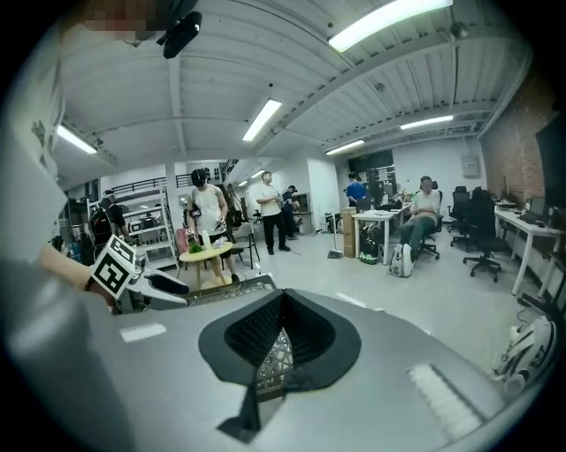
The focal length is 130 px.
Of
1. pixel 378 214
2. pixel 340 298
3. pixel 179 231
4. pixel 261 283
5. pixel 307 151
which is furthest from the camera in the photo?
pixel 307 151

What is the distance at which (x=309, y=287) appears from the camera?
158.3 centimetres

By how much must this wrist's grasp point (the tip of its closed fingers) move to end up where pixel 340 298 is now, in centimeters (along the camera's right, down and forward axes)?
(62.3, 75.7, 117.4)

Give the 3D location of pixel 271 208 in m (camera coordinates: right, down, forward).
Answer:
(-0.279, -0.335, 2.792)

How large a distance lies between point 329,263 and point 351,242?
514mm

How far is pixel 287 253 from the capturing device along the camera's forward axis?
9.186ft

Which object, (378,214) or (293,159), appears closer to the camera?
(378,214)

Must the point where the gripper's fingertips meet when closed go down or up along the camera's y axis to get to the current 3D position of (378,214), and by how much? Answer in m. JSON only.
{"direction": "up", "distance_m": 0.218}

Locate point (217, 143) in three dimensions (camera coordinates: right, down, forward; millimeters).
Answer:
(-1732, -2099, 2923)

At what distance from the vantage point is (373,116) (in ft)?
7.105

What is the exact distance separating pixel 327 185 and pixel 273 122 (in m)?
2.658

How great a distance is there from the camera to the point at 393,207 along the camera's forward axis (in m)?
2.130

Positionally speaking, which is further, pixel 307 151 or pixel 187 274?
pixel 307 151

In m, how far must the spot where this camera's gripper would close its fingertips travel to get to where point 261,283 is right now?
0.700

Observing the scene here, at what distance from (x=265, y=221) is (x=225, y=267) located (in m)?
1.263

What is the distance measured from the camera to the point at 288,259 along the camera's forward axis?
2.520 meters

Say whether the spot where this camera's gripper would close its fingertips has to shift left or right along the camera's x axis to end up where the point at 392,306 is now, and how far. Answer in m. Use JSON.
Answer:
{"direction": "right", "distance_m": 1.060}

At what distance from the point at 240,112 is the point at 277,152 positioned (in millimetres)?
2316

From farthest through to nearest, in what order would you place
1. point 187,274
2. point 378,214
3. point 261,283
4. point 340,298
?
point 187,274, point 378,214, point 340,298, point 261,283

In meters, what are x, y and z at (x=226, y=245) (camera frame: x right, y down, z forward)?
(-0.627, 0.233, 1.382)

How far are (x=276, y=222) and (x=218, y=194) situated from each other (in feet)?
4.998

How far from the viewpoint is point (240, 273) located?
215.2cm

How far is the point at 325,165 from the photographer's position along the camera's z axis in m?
4.186

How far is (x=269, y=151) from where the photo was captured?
3979mm

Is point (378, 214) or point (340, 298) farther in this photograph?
point (378, 214)

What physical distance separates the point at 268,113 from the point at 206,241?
6.281ft

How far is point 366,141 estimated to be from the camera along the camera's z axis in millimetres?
3267
